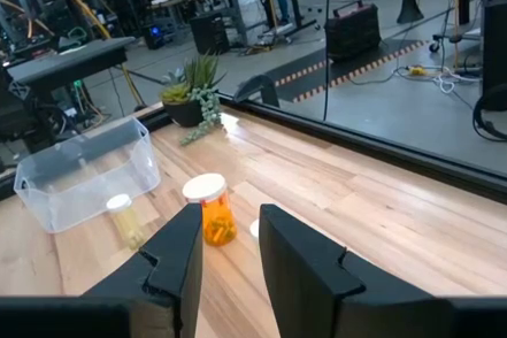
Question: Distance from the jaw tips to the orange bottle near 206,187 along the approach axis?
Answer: 0.254 meters

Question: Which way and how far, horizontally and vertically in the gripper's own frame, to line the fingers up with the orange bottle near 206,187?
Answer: Left by 0.005 meters and down by 0.112 meters

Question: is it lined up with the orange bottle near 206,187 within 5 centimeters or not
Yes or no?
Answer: No

